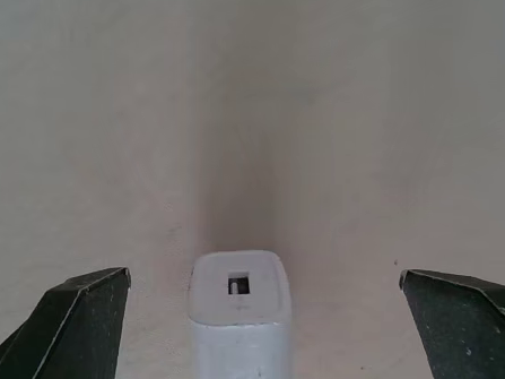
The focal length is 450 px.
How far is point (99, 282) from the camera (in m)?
0.087
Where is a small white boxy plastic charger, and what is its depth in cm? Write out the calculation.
Pixel: (240, 300)
Edges: (198, 370), (290, 370)
Span in the image = 290 - 198 = 92 px
Physical span ≈ 2.2 cm
Distance = focal length × physical span / span in the image = 450 × 2.2 / 92 = 10.8 cm
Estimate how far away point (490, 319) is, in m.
0.073
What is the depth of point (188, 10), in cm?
11.2
